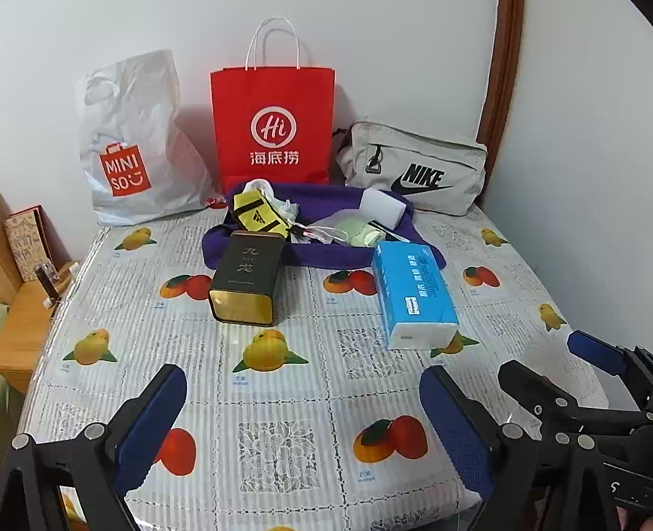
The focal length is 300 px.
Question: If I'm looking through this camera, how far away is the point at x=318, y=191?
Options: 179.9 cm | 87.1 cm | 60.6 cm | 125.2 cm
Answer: 60.6 cm

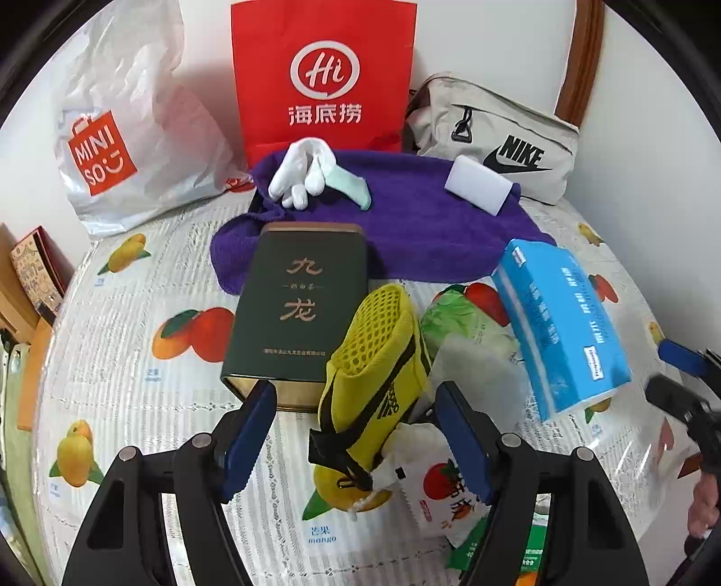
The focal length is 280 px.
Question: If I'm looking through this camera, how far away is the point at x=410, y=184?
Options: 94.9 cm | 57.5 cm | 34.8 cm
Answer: 34.8 cm

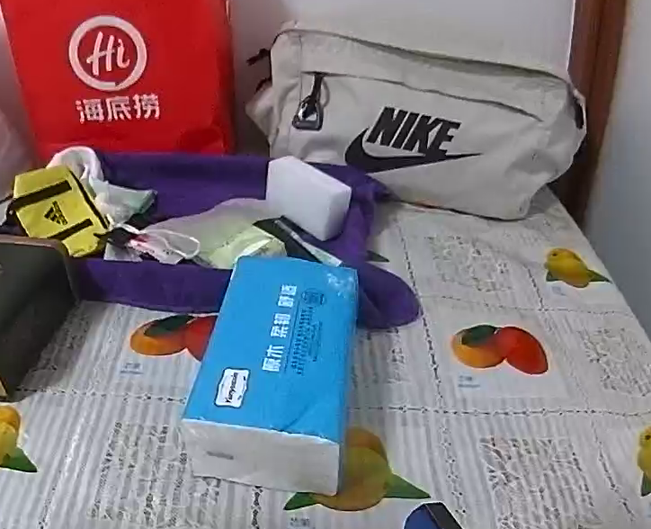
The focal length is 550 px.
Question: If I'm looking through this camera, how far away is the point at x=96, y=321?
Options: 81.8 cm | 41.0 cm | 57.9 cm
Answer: 41.0 cm

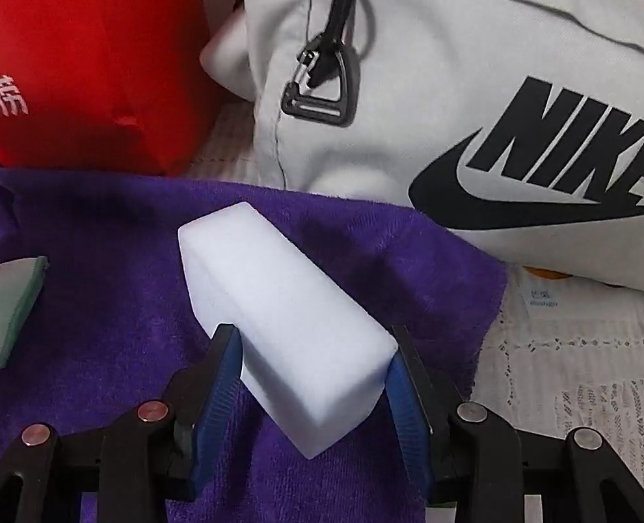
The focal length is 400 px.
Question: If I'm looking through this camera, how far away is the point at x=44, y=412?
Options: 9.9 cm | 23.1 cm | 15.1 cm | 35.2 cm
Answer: 15.1 cm

